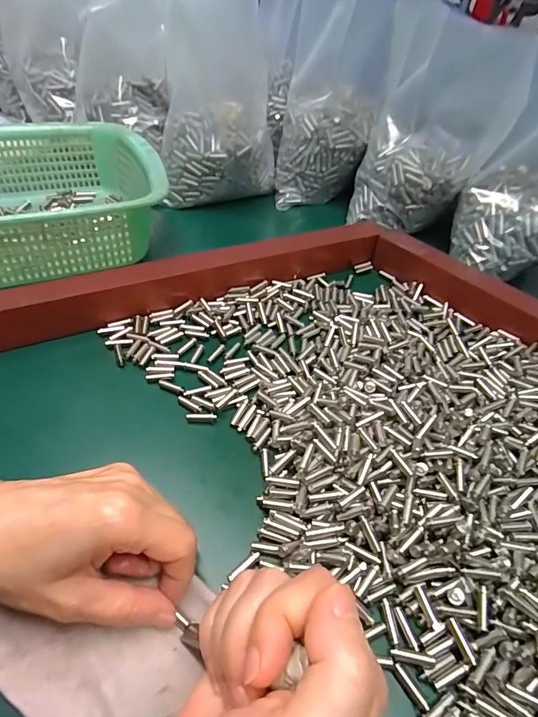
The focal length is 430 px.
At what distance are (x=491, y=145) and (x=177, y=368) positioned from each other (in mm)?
354

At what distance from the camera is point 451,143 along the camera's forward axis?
16.99 inches

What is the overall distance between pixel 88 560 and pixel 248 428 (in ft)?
0.44

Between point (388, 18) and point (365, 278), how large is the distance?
0.26 metres

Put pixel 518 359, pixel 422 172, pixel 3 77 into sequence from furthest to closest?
1. pixel 3 77
2. pixel 422 172
3. pixel 518 359

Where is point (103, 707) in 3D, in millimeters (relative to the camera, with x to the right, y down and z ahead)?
(-74, 156, 187)

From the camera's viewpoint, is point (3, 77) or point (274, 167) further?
point (3, 77)

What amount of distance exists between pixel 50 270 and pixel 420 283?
0.34 metres

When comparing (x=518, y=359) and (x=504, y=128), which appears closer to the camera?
(x=518, y=359)

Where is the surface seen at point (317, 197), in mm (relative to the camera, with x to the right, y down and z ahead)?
(61, -203, 542)

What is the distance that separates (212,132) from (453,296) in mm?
311

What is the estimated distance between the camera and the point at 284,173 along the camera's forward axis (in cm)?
53.3

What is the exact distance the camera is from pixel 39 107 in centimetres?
57.3

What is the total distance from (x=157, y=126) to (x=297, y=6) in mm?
206

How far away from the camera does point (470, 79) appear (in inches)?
15.89

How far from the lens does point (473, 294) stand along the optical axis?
0.39m

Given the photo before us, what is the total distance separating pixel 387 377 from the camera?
0.32 m

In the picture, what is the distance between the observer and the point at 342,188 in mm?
543

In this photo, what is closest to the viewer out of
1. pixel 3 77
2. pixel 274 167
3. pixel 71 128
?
pixel 71 128

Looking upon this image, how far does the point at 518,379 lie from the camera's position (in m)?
0.34

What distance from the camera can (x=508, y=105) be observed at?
37.8cm

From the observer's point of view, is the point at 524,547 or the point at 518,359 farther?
the point at 518,359

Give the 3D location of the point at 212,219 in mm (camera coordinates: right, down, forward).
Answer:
(-71, -174, 542)
